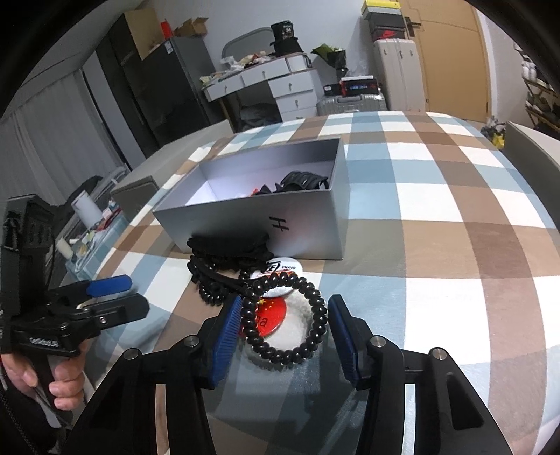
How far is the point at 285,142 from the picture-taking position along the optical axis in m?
0.402

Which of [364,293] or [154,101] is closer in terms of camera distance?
[364,293]

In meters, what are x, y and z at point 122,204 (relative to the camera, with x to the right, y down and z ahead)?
(-0.619, -0.145, 0.633)

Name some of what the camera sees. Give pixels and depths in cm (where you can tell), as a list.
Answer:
- black coil bracelet (315, 326)
- white badge (280, 270)
- red badge (271, 310): 14.2 cm
- silver box (308, 228): 14.7 cm

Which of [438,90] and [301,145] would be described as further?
[438,90]

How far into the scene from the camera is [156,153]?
73.0 centimetres

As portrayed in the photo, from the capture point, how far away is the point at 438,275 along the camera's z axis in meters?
0.126

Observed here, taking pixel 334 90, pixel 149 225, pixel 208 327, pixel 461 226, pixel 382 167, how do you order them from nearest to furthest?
1. pixel 208 327
2. pixel 461 226
3. pixel 382 167
4. pixel 149 225
5. pixel 334 90

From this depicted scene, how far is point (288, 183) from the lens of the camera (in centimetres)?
18.3

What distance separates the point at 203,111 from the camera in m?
1.612

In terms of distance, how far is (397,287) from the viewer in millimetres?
133

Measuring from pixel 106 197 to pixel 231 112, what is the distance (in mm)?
1410

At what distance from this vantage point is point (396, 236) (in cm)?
16.2

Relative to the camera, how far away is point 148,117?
1.799 meters

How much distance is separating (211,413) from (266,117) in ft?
6.778

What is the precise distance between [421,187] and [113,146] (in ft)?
11.528

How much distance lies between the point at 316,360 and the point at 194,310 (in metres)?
0.113

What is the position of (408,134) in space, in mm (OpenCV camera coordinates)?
(214, -190, 296)
